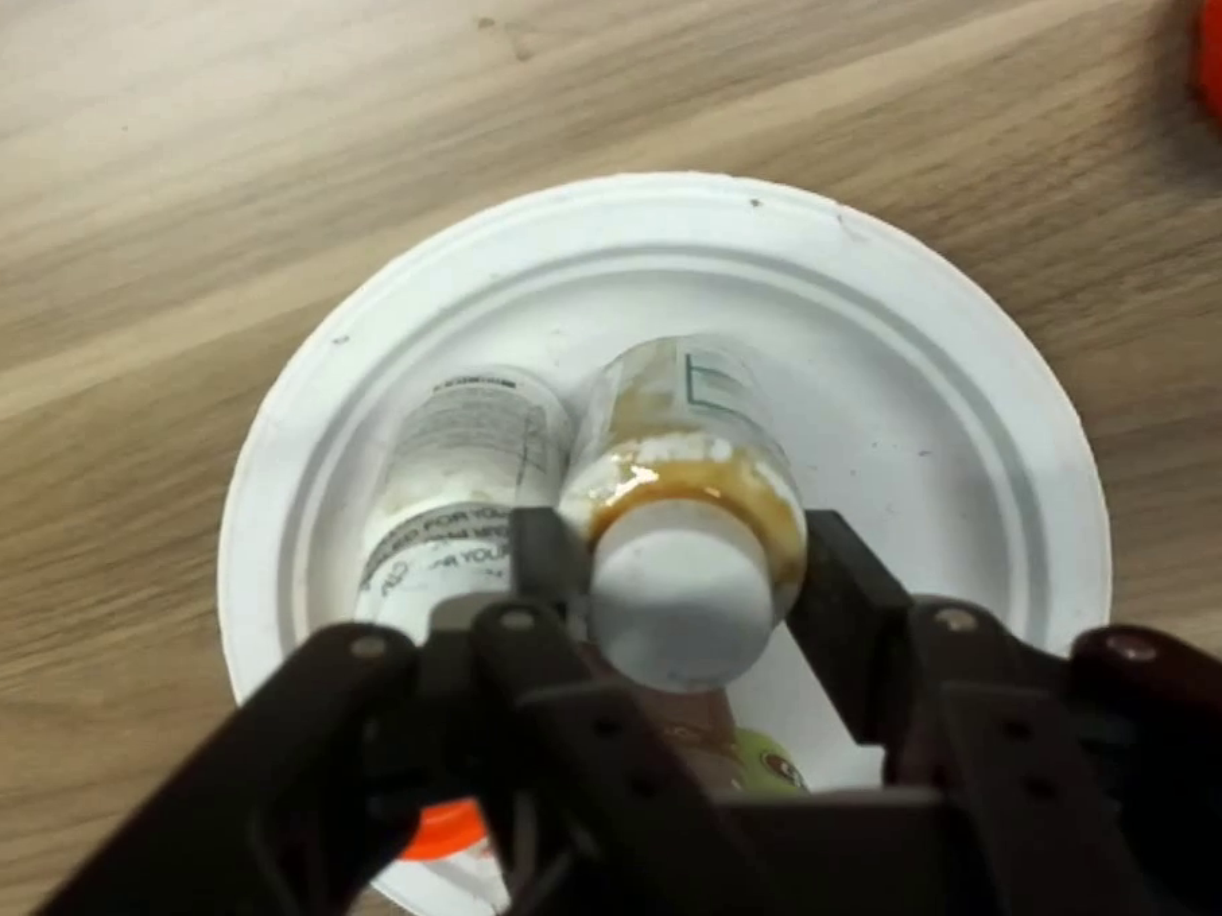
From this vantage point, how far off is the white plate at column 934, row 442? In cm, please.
It's about 24.1 cm away.

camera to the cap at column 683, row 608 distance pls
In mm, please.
About 152 mm from the camera.

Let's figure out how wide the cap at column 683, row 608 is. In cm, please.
2.7 cm or so.

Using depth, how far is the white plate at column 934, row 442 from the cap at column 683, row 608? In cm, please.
Approximately 12.1 cm.

